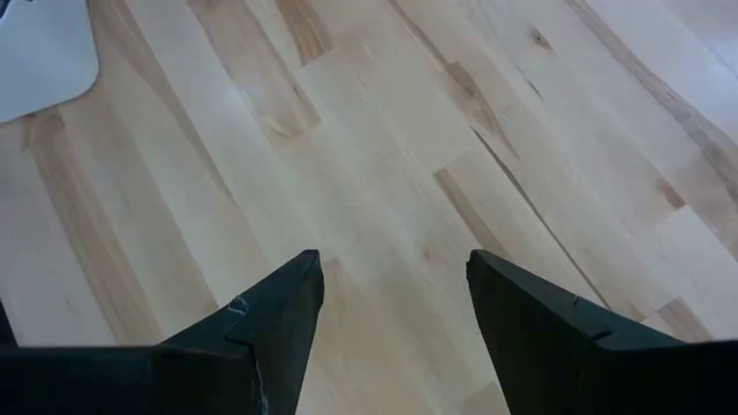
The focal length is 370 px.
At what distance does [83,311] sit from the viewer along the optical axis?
269mm

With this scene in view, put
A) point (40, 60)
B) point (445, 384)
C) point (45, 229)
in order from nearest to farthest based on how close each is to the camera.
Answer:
point (445, 384) < point (40, 60) < point (45, 229)

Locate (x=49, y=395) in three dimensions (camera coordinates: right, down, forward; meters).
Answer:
(-0.029, 0.017, 0.034)

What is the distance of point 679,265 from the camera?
243mm

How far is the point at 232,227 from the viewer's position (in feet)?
0.895

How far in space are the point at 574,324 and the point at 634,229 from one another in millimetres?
235

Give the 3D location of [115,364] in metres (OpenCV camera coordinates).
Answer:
(-0.023, 0.014, 0.033)

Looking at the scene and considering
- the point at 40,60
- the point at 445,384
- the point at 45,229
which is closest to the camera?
the point at 445,384

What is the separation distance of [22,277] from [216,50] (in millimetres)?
227

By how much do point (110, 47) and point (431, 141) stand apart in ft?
0.921

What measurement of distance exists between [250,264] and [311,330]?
185mm

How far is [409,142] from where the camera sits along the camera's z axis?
0.275 m

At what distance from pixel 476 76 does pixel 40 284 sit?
36.0 centimetres

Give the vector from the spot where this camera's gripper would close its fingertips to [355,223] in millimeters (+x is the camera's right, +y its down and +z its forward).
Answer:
(-19, -7, 157)

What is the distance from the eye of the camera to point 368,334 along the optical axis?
0.251 metres

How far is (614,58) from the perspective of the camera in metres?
0.274

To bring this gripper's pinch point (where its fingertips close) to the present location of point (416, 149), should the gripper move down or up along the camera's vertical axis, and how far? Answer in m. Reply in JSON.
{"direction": "up", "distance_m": 0.060}

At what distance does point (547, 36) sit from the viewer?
0.282 metres

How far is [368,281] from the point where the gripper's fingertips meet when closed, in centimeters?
15.2

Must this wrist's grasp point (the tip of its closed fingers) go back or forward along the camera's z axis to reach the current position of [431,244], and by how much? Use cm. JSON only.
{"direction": "forward", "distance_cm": 15.0}

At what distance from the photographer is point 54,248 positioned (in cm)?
28.1

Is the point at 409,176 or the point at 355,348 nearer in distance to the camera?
the point at 355,348

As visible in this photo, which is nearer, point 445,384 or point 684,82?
point 445,384

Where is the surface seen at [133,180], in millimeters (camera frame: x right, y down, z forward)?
(-181, -20, 287)

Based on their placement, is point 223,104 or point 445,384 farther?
point 223,104

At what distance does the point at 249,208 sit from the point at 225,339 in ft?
0.742

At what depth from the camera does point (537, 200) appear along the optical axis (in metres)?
0.259
